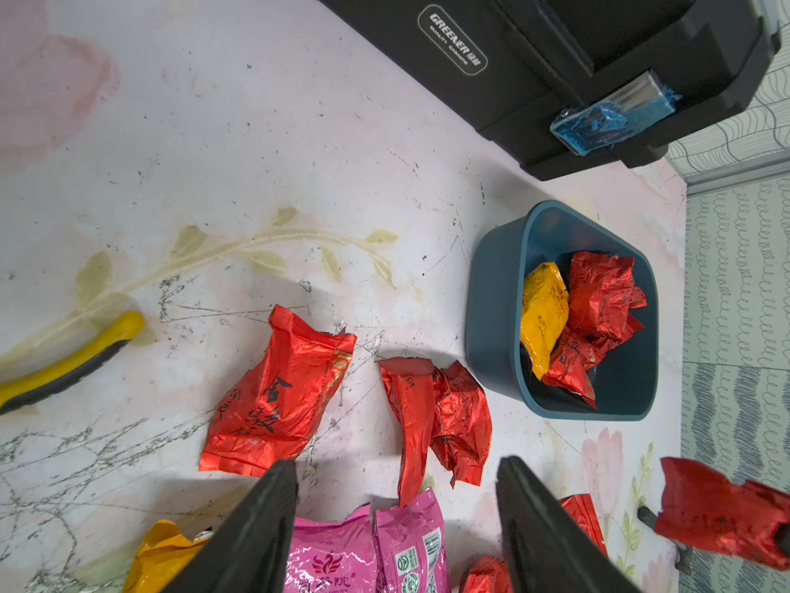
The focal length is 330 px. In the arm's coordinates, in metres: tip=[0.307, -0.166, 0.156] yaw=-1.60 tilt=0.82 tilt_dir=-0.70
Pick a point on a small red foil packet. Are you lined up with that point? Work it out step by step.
Small red foil packet: at (266, 418)
Going straight down, the gripper lands at: (292, 413)
Gap right in the image ≈ -0.013 m
Gap up in the image ≈ -0.002 m
Image right, in the arm's axes = (cos(yaw), sin(yaw)) = (cos(-1.60), sin(-1.60)) = (-0.029, -1.000)
Image up, in the arm's axes = (-sin(yaw), cos(yaw)) = (1.000, -0.029)
Move = gap right × image right + gap up × image up = -0.013 × (-0.029, -1.000) + (-0.002) × (1.000, -0.029) = (-0.002, 0.013) m
Target = tip + move = (0.307, -0.166) + (-0.002, 0.013) = (0.305, -0.153) m
Length of the move = √((-0.002)² + 0.013²) = 0.013 m
Lined up (within 0.02 m)? 0.013 < 0.02, so yes
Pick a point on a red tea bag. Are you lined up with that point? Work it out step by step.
Red tea bag: at (460, 439)
Going straight down, the gripper lands at: (292, 413)
Gap right in the image ≈ 0.130 m
Gap up in the image ≈ -0.034 m
Image right, in the arm's axes = (cos(yaw), sin(yaw)) = (cos(-1.60), sin(-1.60)) = (-0.029, -1.000)
Image up, in the arm's axes = (-sin(yaw), cos(yaw)) = (1.000, -0.029)
Move = gap right × image right + gap up × image up = 0.130 × (-0.029, -1.000) + (-0.034) × (1.000, -0.029) = (-0.038, -0.129) m
Target = tip + move = (0.307, -0.166) + (-0.038, -0.129) = (0.269, -0.295) m
Length of the move = √((-0.038)² + (-0.129)²) = 0.134 m
Lined up (within 0.02 m)? 0.134 ≥ 0.02, so no
